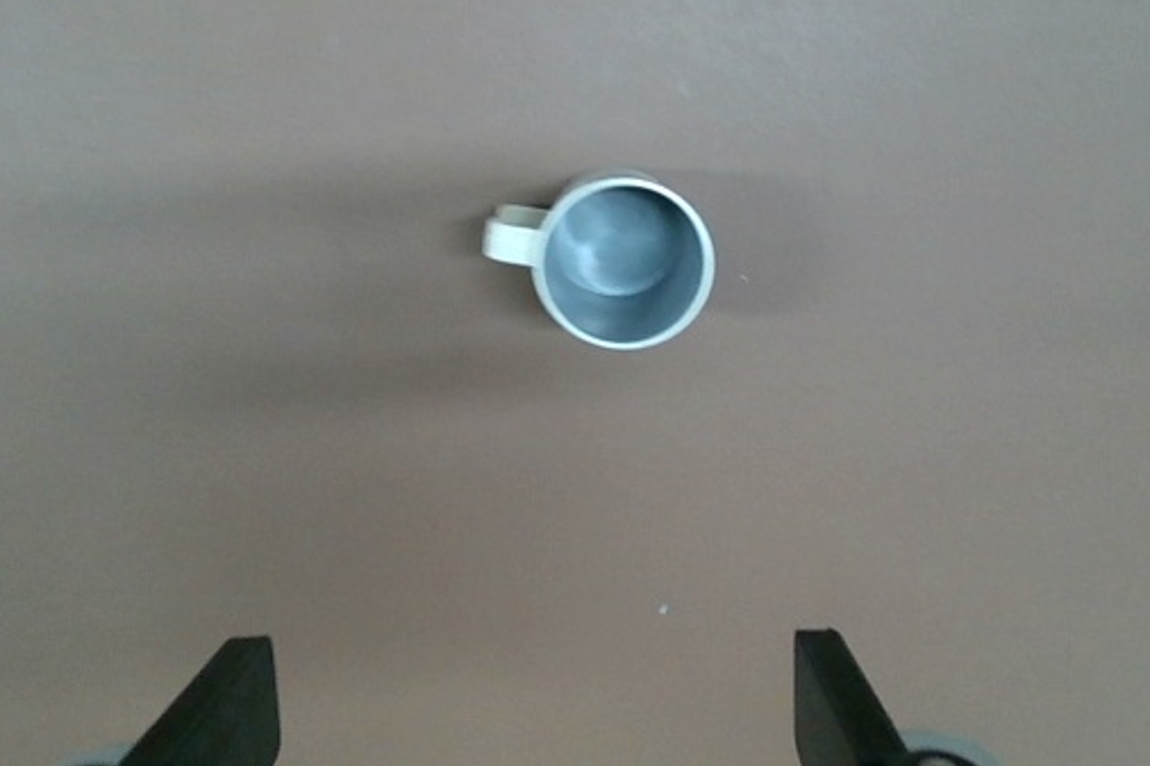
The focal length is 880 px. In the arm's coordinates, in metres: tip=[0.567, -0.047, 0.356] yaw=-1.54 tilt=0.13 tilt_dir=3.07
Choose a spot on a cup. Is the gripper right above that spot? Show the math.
Cup: at (619, 255)
Spot straight below the gripper: (579, 280)
Gap right in the picture: about 0.023 m
Gap up in the picture: about 0.013 m
Picture right, in the arm's axes = (cos(yaw), sin(yaw)) = (cos(-1.54), sin(-1.54)) = (0.031, -1.000)
Picture up, in the arm's axes = (-sin(yaw), cos(yaw)) = (1.000, 0.031)
Move = gap right * picture right + gap up * picture up = 0.023 * (0.031, -1.000) + 0.013 * (1.000, 0.031) = (0.014, -0.023) m
Goal = tip + move = (0.567, -0.047) + (0.014, -0.023) = (0.581, -0.070) m
Distance to move = sqrt(0.014^2 + (-0.023)^2) = 0.027 m
Lined up (within 0.02 m)? 0.027 >= 0.02, so no
